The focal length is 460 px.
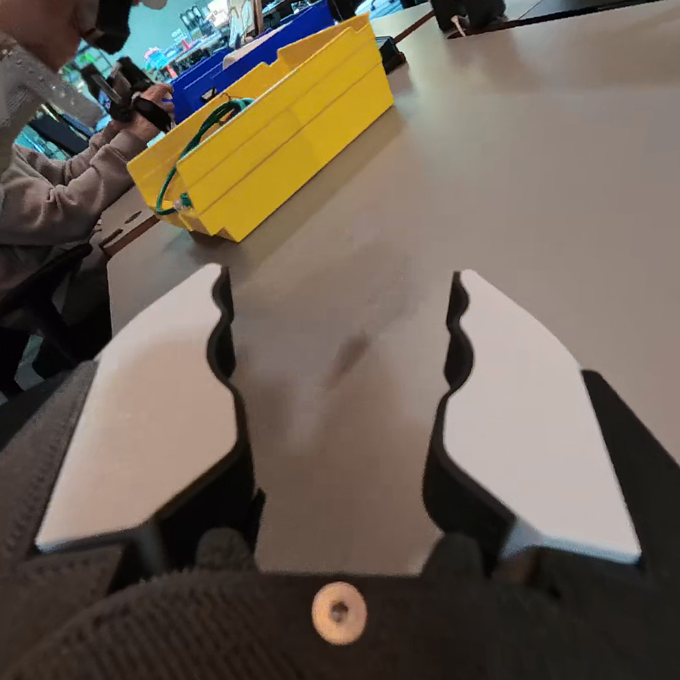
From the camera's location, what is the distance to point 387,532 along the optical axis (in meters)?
0.194

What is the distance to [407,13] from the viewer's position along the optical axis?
2.778 ft

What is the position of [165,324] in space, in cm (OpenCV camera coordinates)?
(-3.8, -0.4, 10.2)

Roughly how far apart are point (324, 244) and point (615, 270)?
22.8 cm

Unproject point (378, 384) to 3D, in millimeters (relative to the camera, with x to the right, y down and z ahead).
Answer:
(21, 21, 250)

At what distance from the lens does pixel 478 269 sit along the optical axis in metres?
0.268

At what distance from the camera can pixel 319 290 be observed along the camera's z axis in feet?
1.118

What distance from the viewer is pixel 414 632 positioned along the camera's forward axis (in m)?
0.052

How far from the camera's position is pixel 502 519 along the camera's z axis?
0.224 feet

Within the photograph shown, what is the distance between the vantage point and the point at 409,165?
0.408 m

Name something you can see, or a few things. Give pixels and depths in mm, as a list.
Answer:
- table [625, 192]: 249 mm

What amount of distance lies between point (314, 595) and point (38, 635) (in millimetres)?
31

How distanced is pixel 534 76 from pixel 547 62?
2.5cm

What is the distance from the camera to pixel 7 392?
1.097 meters
